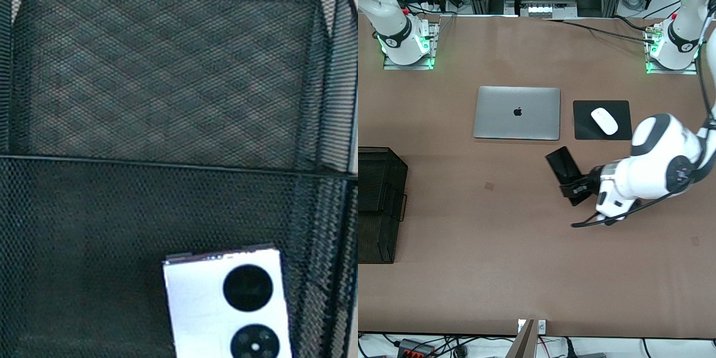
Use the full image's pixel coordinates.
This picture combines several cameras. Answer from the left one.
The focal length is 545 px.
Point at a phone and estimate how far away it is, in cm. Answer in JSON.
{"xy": [228, 315], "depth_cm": 35.2}
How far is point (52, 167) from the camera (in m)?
0.488
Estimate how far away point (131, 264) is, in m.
0.497
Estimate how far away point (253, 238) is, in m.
0.486
